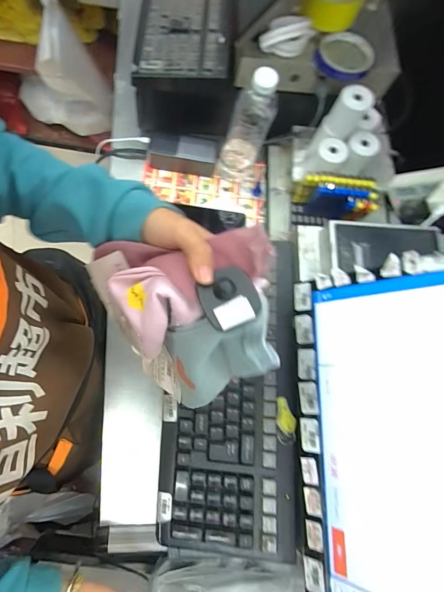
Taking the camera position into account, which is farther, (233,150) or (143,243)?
(233,150)

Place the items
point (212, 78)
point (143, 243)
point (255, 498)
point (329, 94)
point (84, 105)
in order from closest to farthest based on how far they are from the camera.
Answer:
point (143, 243) < point (255, 498) < point (212, 78) < point (329, 94) < point (84, 105)

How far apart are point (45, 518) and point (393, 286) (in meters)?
0.722

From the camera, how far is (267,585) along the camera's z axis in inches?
17.25

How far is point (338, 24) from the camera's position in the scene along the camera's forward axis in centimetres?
53.6

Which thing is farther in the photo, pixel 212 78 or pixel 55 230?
pixel 212 78

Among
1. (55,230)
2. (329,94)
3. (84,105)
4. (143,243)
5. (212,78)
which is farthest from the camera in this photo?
(84,105)

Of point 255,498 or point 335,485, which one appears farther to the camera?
point 255,498

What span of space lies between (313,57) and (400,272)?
396 millimetres

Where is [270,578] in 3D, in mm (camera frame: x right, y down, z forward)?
(55, 355, 445)

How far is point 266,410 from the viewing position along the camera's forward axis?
1.418ft

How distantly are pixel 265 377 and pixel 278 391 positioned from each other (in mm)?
22

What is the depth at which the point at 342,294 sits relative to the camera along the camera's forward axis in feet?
1.288

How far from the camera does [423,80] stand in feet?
2.204

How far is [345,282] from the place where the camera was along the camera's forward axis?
388mm

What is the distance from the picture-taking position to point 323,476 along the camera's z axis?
0.365 meters

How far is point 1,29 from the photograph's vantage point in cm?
114.4

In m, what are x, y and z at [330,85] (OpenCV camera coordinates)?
(0.167, -0.339, 0.564)

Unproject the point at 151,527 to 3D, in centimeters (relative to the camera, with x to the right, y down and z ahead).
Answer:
(-11.0, 34.4, 49.7)

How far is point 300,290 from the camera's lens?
422 mm

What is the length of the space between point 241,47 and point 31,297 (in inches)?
18.69

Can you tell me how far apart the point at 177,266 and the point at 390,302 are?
22.9 centimetres

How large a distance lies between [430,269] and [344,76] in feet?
1.228
